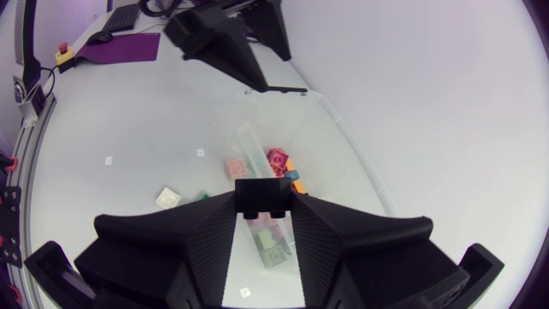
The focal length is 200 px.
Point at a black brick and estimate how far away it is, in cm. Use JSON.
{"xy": [261, 193], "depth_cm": 10.0}
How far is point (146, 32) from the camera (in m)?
0.607
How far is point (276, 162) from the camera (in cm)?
39.0
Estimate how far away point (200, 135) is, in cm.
41.3
